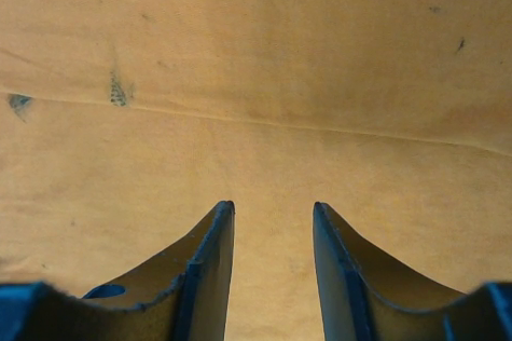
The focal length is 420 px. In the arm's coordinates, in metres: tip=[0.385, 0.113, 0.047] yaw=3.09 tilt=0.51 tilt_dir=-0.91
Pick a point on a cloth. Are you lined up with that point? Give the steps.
Cloth: pixel (396, 59)
Spot straight below the gripper: (301, 166)
Gap right in the picture ≈ 0.034 m
Gap up in the picture ≈ 0.048 m
Picture right, in the arm's axes = (cos(yaw), sin(yaw)) = (cos(3.09), sin(3.09)) = (-0.999, 0.052)
Picture up, in the arm's axes = (-sin(yaw), cos(yaw)) = (-0.052, -0.999)
Move = gap right × picture right + gap up × picture up = 0.034 × (-0.999, 0.052) + 0.048 × (-0.052, -0.999) = (-0.036, -0.046) m
New position = tip + move = (0.385, 0.113) + (-0.036, -0.046) = (0.349, 0.067) m
Length of the move = √((-0.036)² + (-0.046)²) = 0.058 m
Lined up (within 0.02 m)? 0.058 ≥ 0.02, so no
